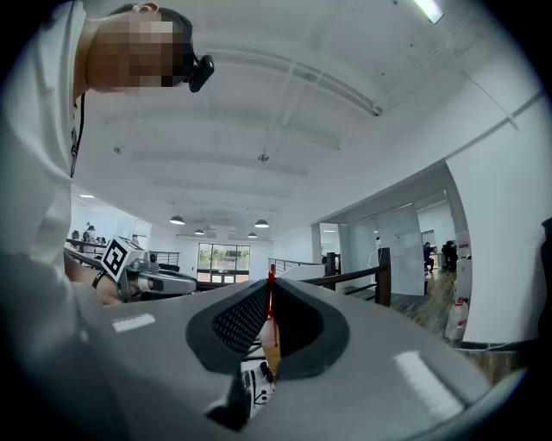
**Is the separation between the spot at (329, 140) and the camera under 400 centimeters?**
yes

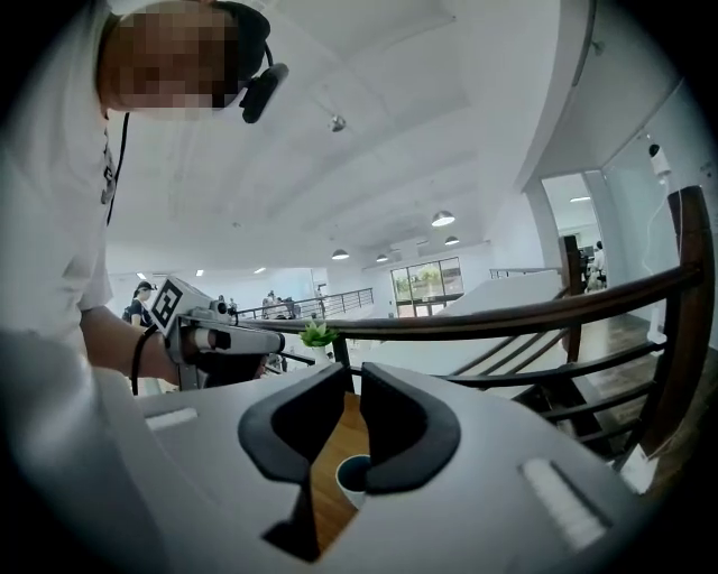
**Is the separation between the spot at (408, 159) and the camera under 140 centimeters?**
no

